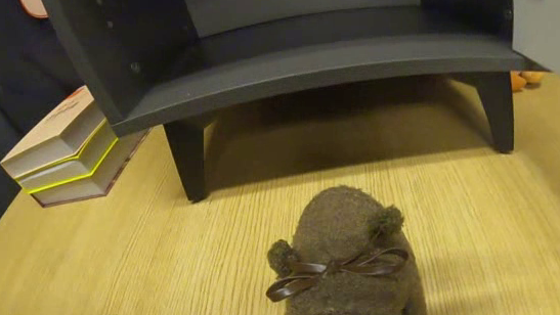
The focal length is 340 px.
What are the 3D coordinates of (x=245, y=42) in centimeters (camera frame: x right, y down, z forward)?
(-4.2, -16.2, 38.4)

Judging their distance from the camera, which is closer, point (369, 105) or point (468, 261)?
point (468, 261)

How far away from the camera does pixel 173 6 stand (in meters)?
0.42

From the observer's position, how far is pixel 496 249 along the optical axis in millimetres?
205

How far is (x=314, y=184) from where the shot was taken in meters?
0.32

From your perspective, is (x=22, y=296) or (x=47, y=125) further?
(x=47, y=125)

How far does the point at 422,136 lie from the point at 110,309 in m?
0.38

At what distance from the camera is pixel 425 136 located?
35.2 centimetres

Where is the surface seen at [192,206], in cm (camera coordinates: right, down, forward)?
(-9.0, 5.5, 33.6)

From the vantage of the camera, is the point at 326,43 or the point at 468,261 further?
the point at 326,43

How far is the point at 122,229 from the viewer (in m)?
0.34

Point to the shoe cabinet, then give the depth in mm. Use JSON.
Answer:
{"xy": [296, 64], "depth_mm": 261}

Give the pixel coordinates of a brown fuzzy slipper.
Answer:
[346, 268]

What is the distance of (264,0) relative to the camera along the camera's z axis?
0.48 meters

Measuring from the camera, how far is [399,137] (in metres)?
0.36

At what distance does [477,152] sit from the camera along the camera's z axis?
310mm

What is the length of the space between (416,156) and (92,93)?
0.992 ft

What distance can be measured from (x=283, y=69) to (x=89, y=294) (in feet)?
0.96

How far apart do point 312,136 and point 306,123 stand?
40 mm
